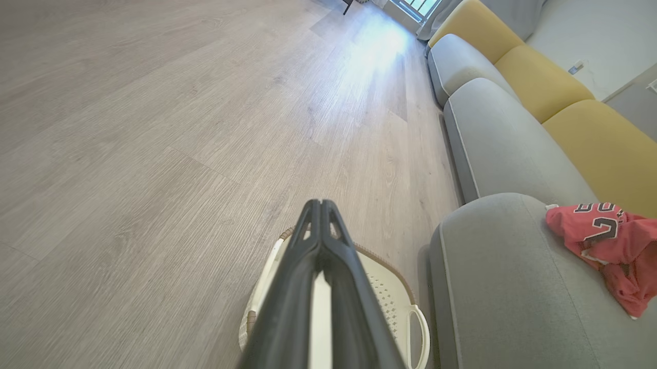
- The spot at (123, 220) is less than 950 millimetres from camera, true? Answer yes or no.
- Yes.
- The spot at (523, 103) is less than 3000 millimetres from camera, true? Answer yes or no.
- Yes.
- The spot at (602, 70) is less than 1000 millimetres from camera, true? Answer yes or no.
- No.
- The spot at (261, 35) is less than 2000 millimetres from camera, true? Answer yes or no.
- Yes.
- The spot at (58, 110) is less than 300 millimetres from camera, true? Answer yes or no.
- No.
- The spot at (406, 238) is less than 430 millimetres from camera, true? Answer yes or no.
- No.
